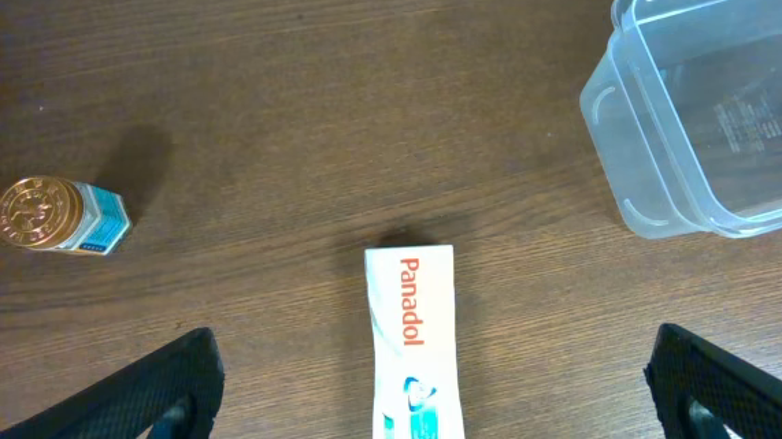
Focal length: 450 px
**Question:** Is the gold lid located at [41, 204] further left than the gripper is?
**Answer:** Yes.

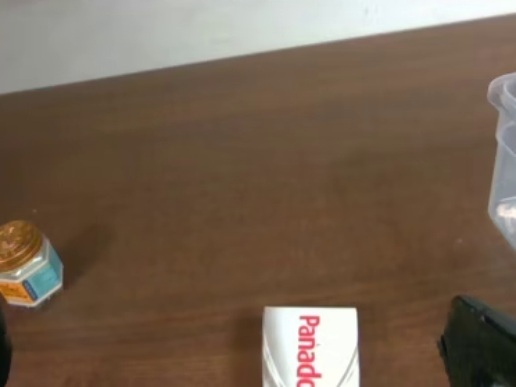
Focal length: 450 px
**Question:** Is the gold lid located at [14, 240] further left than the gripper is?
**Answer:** Yes.

